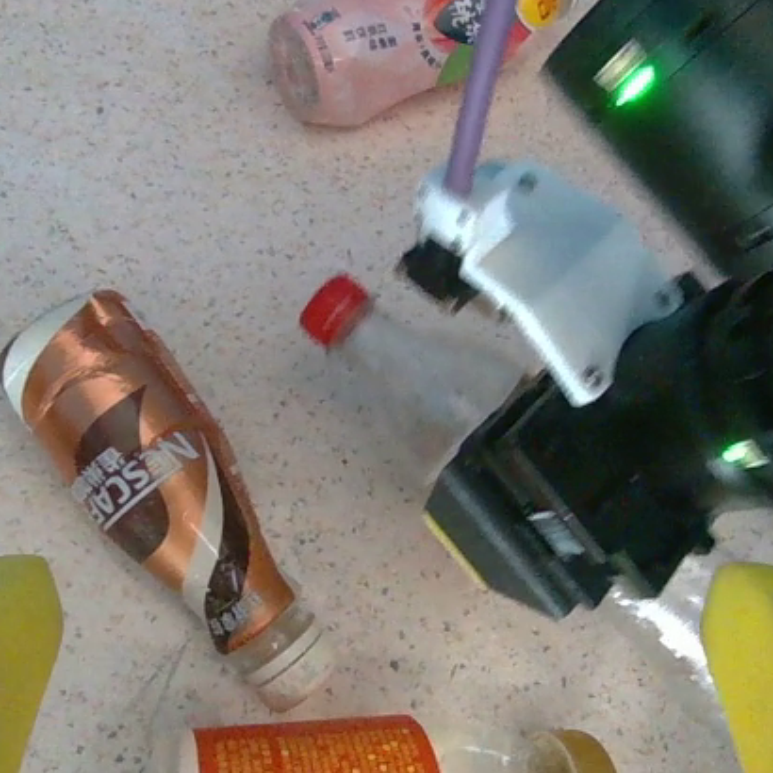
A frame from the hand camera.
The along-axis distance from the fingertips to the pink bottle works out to 0.330 m.
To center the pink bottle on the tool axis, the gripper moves 0.013 m left and 0.031 m up.
